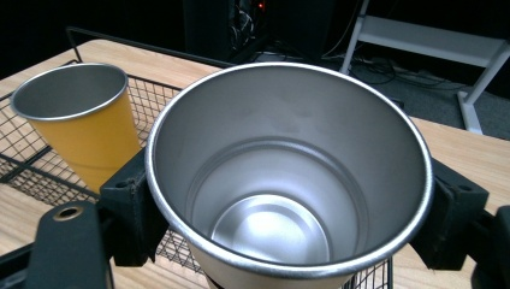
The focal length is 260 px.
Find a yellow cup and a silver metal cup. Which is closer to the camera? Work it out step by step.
Yellow cup: at (78, 124), depth: about 19.4 cm
Silver metal cup: at (283, 175), depth: about 12.4 cm
Comparison: 12.4 < 19.4
Closer to the camera: silver metal cup
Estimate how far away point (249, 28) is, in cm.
178.6
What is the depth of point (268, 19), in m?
1.912
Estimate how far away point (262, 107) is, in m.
0.103
